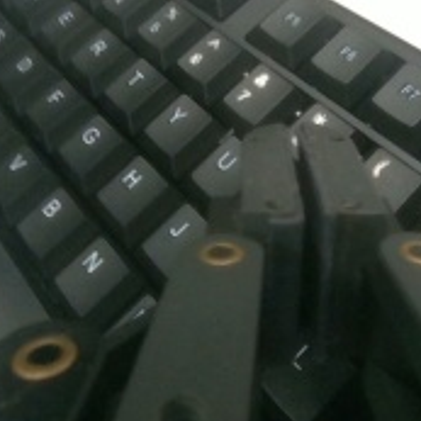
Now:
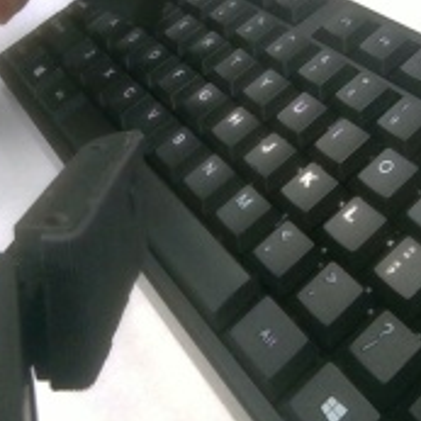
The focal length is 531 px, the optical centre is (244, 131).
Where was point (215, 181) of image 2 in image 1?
[101, 284]
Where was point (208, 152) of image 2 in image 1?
[93, 230]
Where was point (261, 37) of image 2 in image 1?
[173, 41]
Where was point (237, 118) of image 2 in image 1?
[135, 175]
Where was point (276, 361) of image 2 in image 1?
out of view
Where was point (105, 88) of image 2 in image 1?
out of view
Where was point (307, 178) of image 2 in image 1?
hidden
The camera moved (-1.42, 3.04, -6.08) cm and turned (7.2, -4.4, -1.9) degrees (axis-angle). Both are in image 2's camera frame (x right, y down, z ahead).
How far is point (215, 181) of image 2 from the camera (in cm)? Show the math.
In image 1: (101, 284)
Lens distortion: small
Corrected for the turn = (101, 284) rotated by (-7.2, 4.4, 1.9) degrees = (132, 351)
Parallax in y = 351 - 181 = 170 px
Pixels from centre = 351 - 131 = 220 px
Depth = (focal length * move down - pixels from centre * move ahead) / parallax = (531 * 3.04 - 220 * (-6.08)) / 170 = (1614.24 - (-1337.6)) / 170 = 2951.84 / 170 = 17.4 cm
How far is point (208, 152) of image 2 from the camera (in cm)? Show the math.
In image 1: (93, 230)
Lens distortion: small
Corrected for the turn = (93, 230) rotated by (-7.2, 4.4, 1.9) degrees = (128, 294)
Parallax in y = 294 - 152 = 142 px
Pixels from centre = 294 - 131 = 163 px
Depth = (focal length * move down - pixels from centre * move ahead) / parallax = (531 * 3.04 - 163 * (-6.08)) / 142 = (1614.24 - (-991.04)) / 142 = 2605.28 / 142 = 18.3 cm
